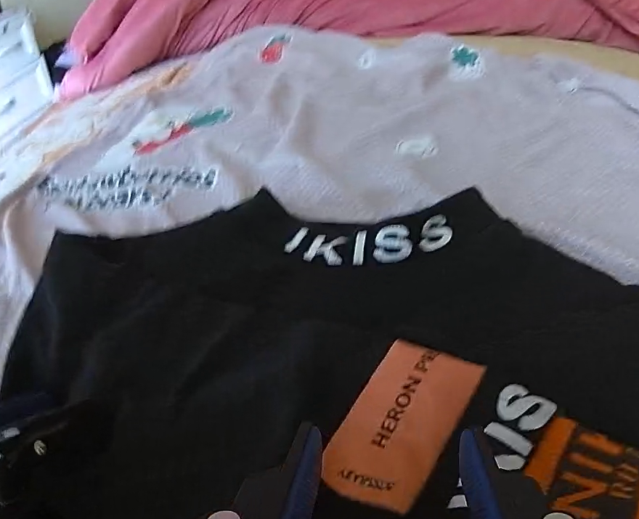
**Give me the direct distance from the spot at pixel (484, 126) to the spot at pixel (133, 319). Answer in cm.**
31.4 cm

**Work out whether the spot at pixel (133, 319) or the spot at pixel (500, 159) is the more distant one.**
The spot at pixel (500, 159)

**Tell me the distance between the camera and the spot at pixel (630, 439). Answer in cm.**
12.6 cm

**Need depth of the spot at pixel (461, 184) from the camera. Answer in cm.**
29.3 cm

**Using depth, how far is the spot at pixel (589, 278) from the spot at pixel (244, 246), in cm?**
19.2 cm

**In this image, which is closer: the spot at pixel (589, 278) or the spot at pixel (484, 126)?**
The spot at pixel (589, 278)

